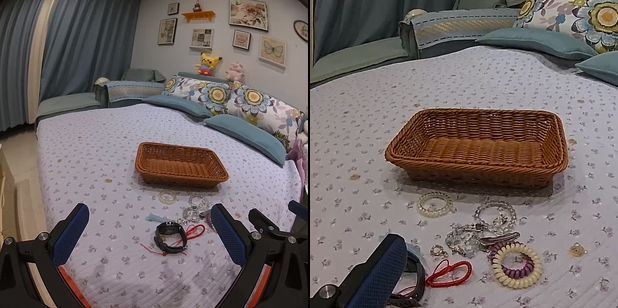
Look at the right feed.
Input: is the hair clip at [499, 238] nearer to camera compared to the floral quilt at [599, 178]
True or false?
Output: True
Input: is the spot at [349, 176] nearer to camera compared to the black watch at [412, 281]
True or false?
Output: False
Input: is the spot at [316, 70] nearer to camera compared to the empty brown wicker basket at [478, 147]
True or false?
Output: False
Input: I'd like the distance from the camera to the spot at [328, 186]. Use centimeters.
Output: 42.3 centimeters
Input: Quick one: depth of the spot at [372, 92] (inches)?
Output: 33.5 inches
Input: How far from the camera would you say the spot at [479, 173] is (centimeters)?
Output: 37.4 centimeters
